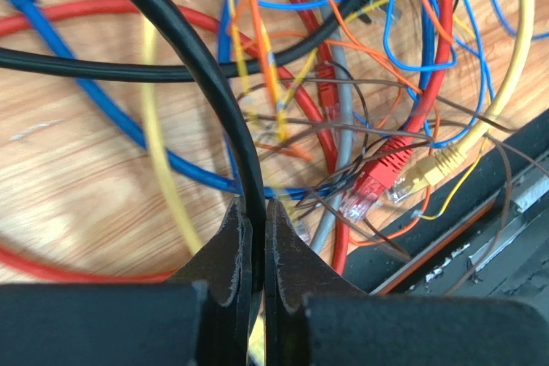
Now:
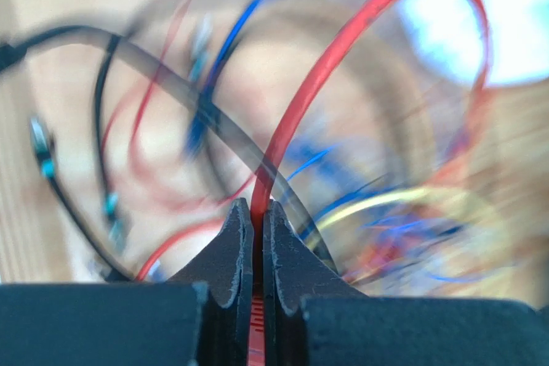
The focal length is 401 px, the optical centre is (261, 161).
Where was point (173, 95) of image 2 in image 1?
out of view
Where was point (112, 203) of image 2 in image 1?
out of view
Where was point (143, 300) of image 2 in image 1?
on the gripper
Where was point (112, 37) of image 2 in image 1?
out of view
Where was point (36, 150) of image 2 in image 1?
out of view
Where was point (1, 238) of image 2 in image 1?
out of view
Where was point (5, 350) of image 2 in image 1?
on the gripper
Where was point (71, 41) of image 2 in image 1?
out of view
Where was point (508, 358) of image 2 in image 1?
on the gripper
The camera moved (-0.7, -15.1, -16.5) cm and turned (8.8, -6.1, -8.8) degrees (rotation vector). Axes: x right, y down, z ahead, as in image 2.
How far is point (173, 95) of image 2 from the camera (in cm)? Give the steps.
Same point in image 1: out of view, so can't triangulate
Depth by eye ≈ 34.4 cm
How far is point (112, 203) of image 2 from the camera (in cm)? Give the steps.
Same point in image 1: out of view, so can't triangulate
Depth by eye ≈ 31.9 cm
